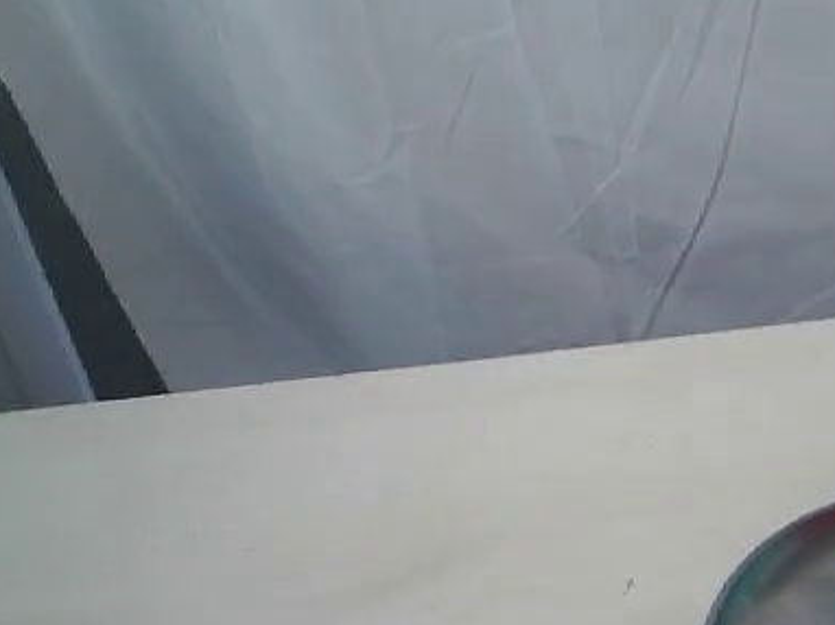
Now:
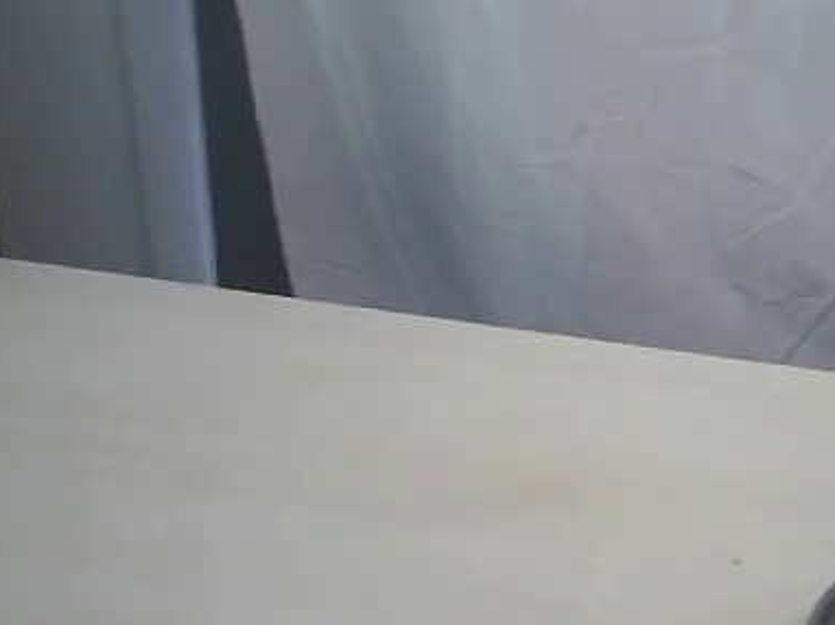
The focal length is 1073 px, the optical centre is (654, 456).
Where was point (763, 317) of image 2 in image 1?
[626, 278]
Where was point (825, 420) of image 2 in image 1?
[696, 392]
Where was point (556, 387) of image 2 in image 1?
[431, 427]
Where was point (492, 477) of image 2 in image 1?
[385, 550]
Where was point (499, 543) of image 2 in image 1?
[403, 623]
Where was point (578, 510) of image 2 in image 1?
[472, 564]
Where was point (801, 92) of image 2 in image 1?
[602, 55]
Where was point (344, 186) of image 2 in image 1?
[175, 248]
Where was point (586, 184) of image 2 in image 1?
[416, 193]
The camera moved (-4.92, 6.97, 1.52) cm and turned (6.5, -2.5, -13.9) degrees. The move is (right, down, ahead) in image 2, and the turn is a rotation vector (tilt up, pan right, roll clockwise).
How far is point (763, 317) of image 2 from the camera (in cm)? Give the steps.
Match in image 1: (626, 278)
Lens distortion: small
With the camera's turn undone = (626, 278) rotated by (-6.5, 2.5, 13.9) degrees = (701, 404)
Parallax in y = 404 - 317 = 87 px
Pixels from centre = 404 - 456 = -52 px
Depth = (focal length * move down - pixels from centre * move ahead) / parallax = (1073 * 6.97 - (-52) * 1.52) / 87 = (7478.81 - (-79.04)) / 87 = 7557.85 / 87 = 86.9 cm
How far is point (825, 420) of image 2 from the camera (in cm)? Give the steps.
Match in image 1: (696, 392)
Lens distortion: small
With the camera's turn undone = (696, 392) rotated by (-6.5, 2.5, 13.9) degrees = (742, 530)
Parallax in y = 530 - 420 = 110 px
Pixels from centre = 530 - 456 = 74 px
Depth = (focal length * move down - pixels from centre * move ahead) / parallax = (1073 * 6.97 - 74 * 1.52) / 110 = (7478.81 - 112.48) / 110 = 7366.33 / 110 = 67.0 cm
